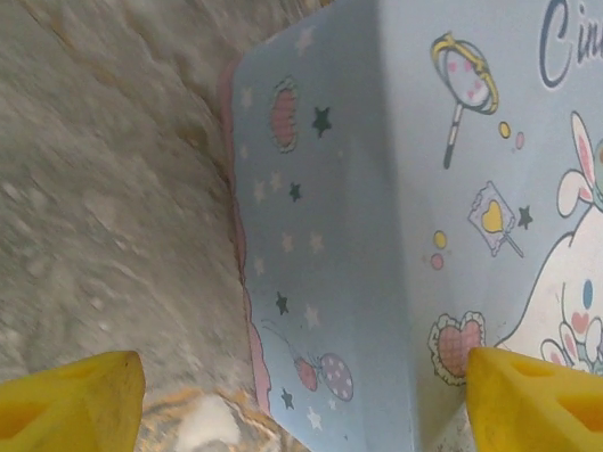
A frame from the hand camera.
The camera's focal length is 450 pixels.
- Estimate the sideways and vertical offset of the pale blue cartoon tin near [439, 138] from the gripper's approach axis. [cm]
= 2.6 right, then 4.7 up
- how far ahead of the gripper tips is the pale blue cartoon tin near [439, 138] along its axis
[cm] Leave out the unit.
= 1.3
